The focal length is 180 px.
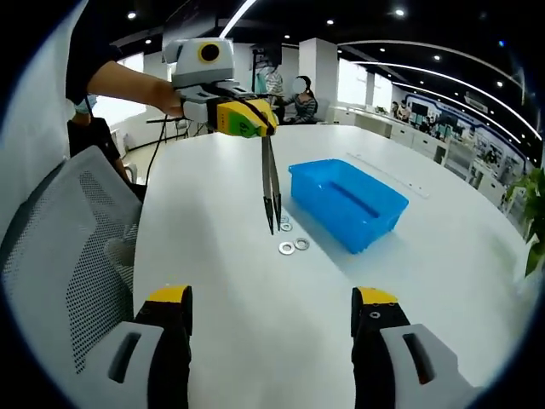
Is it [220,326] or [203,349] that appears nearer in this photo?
[203,349]

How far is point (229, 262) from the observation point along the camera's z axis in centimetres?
19.2

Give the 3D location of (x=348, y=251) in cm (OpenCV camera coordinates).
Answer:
(9.4, 5.5, 20.7)

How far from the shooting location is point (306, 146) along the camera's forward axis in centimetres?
56.1

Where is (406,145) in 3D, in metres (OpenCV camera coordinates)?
(1.869, -0.881, 1.905)

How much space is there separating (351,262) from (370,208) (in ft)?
0.42

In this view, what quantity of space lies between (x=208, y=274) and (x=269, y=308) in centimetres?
7.5

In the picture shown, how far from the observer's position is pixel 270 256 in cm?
20.2

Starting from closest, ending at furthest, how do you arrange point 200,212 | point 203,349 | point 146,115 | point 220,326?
point 203,349 < point 220,326 < point 200,212 < point 146,115

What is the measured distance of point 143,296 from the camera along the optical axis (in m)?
0.14

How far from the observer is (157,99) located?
188 mm

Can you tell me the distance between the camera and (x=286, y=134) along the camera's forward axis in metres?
0.69

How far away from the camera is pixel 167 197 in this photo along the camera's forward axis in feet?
0.98

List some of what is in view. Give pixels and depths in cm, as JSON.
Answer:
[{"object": "tweezers", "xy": [270, 182], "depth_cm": 15.4}]

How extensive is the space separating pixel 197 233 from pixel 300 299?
15.6cm

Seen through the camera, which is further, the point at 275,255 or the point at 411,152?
the point at 411,152

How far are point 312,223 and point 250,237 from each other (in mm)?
90

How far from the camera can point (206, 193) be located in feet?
1.01
